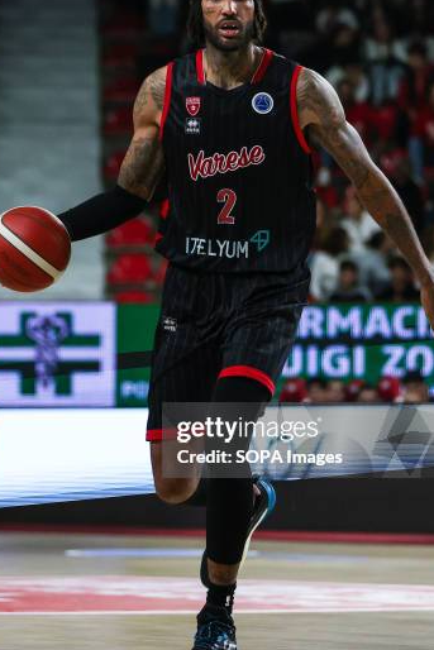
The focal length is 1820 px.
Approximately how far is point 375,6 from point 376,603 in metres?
14.1

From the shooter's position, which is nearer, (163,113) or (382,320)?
(163,113)

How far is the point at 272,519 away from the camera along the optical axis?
12.9 meters

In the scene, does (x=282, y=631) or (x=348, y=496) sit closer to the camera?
(x=282, y=631)

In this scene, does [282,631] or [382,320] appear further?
[382,320]

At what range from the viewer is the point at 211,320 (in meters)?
6.25

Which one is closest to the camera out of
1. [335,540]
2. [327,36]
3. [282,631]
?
[282,631]

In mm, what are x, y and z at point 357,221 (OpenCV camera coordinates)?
(1350, -991, 17505)

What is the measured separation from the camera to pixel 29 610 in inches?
312

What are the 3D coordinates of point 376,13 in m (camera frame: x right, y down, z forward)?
(1.87, -3.66, 21.36)

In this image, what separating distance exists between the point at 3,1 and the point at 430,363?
40.2 ft

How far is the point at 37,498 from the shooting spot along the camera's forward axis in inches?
526

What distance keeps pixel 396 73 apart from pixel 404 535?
28.6 ft

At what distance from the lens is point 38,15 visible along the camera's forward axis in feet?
78.5

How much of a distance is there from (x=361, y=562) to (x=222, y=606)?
16.0 feet

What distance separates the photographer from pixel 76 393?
46.0ft

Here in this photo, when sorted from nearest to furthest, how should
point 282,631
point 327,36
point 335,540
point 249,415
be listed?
point 249,415
point 282,631
point 335,540
point 327,36

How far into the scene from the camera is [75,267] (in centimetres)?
2022

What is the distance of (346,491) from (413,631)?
5403mm

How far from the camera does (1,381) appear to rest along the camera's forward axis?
1414 centimetres

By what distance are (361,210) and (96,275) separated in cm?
377

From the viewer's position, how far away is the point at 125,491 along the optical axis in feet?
43.0

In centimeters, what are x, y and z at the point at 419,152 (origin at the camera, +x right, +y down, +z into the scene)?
(212, -181, 1906)
